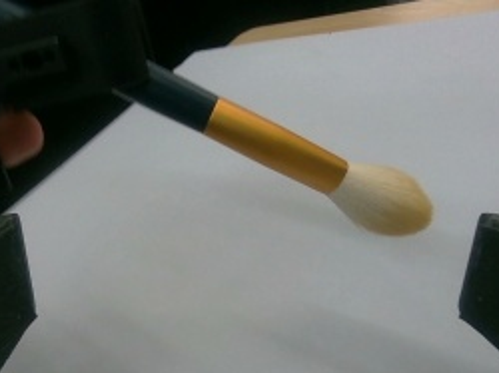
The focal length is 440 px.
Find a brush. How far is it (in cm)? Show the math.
Pixel: (376, 194)
Endpoints: (147, 81), (428, 221)
Apparent size = √((428 - 147)² + (221 - 81)²) = 314 px
Actual size ≈ 9.8 cm
Depth = focal length · actual size / apparent size = 440 · 9.8 / 314 = 13.7 cm
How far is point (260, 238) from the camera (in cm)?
27.5
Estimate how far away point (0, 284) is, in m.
0.078
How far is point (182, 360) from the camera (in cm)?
23.2
